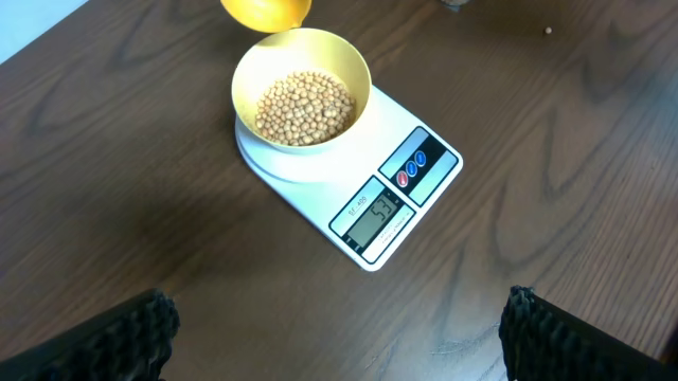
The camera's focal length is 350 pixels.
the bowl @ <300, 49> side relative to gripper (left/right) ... left
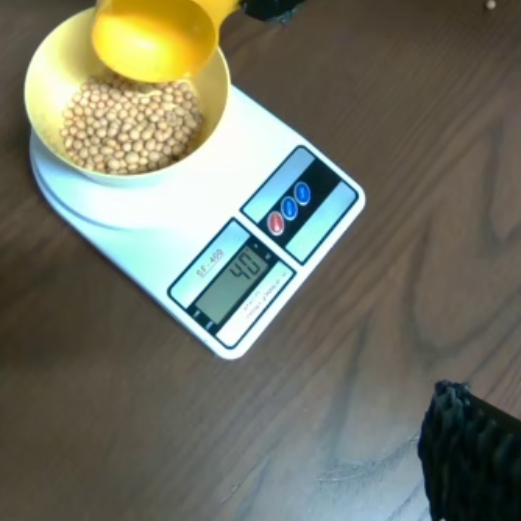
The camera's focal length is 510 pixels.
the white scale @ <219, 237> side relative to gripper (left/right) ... right
